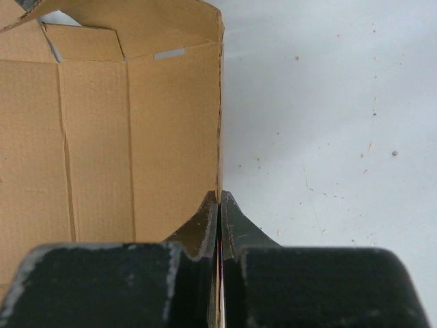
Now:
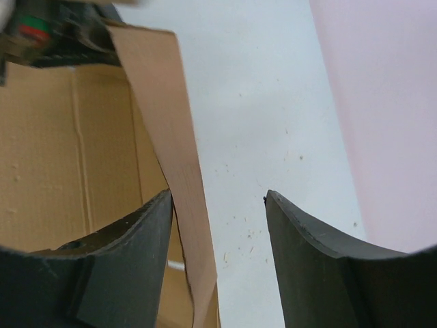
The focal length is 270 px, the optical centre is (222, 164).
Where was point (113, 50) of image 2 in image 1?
moved
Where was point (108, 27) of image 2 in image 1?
moved
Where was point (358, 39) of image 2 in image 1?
out of view
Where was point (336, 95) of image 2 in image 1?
out of view
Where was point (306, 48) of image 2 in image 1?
out of view
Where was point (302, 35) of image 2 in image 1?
out of view
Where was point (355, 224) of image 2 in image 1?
out of view
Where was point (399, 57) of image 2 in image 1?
out of view
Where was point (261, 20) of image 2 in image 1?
out of view
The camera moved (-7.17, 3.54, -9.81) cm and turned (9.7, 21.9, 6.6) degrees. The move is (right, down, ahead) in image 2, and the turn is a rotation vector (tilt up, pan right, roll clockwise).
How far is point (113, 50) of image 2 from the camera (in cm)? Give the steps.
Same point in image 1: it moved, so can't triangulate
Depth ≈ 17.2 cm
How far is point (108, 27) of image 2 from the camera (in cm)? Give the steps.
Same point in image 1: it moved, so can't triangulate
Depth ≈ 16.2 cm
